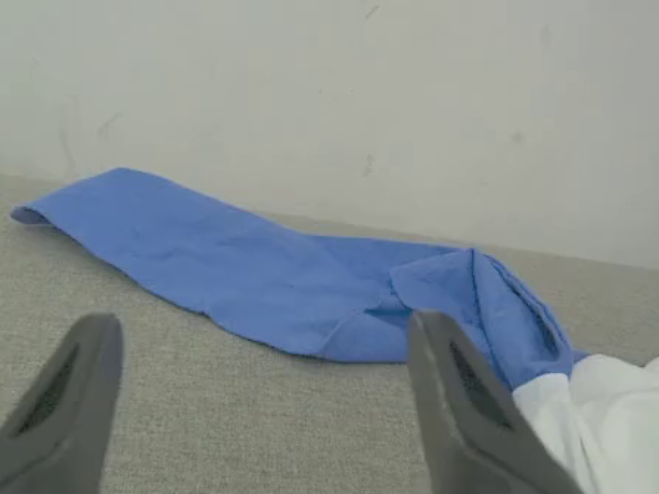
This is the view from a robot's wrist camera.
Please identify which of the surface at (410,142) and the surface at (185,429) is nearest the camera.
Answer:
The surface at (185,429)
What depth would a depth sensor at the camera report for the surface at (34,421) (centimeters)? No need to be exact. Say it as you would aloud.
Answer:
Eight centimetres
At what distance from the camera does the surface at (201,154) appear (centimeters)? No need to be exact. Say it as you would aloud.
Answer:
Sixty-three centimetres
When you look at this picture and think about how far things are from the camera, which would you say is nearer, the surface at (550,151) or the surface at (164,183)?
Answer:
The surface at (164,183)
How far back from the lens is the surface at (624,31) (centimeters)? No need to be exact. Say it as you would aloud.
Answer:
Sixty-one centimetres
